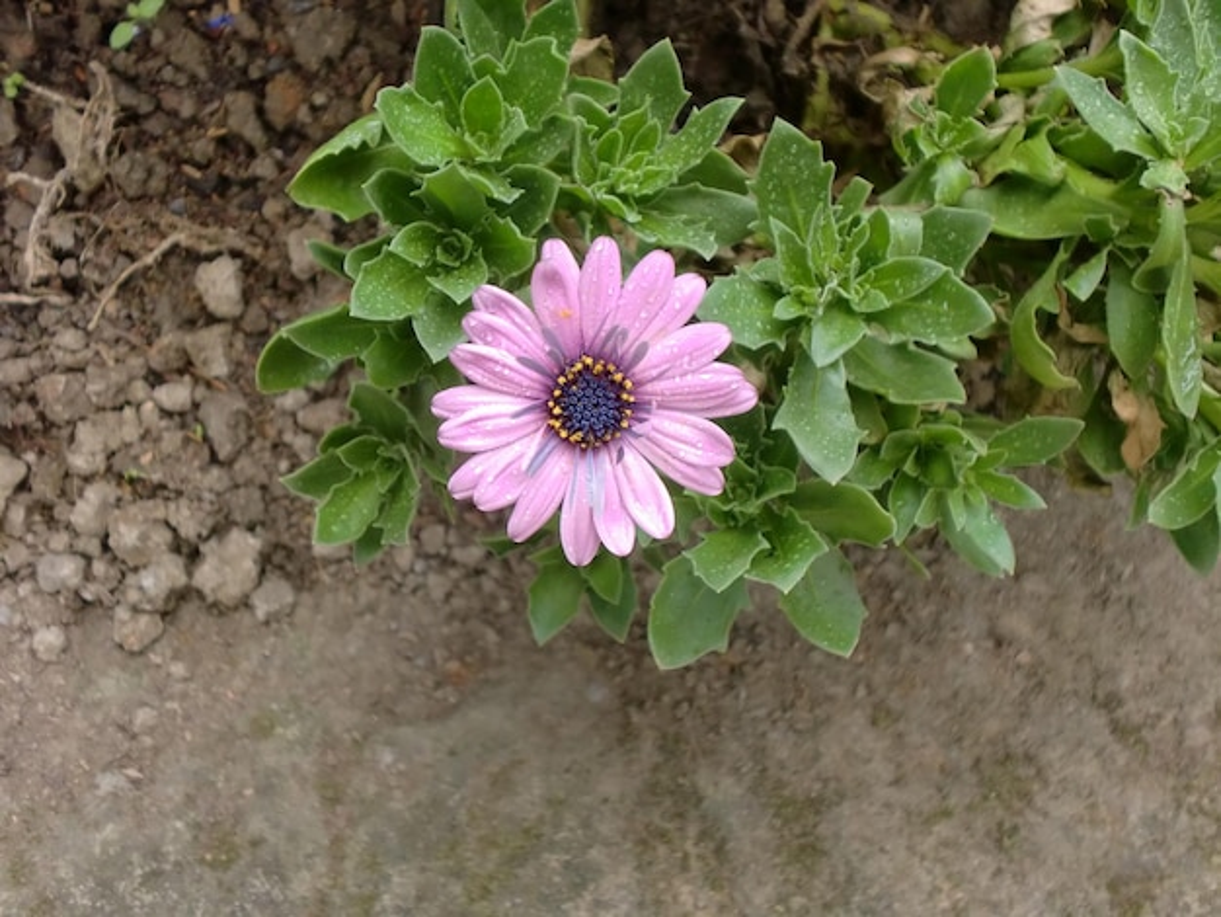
I'd like the distance from the camera to the dark blue flower center. A rough figure will do.
About 40 cm.

what is distance of the pink flower to the camera
A rough figure will do.
About 40 cm.

Need to know if the pink petal seen at column 703, row 393 is further from the camera than the spot at column 385, row 20. Answer yes or no.
No.

Please determine how far apart the dark blue flower center seen at column 590, row 402 and the green leaf seen at column 1182, row 340 are. A rough figure will do.
About 12 cm.

Measure the pink petal seen at column 703, row 393 to the pink flower seen at column 590, row 398, straight line. A rough figure will do.
About 2 cm.

Please tell me the depth of the green leaf seen at column 1182, row 340 as seen from the camera. A rough figure will do.
About 42 cm.

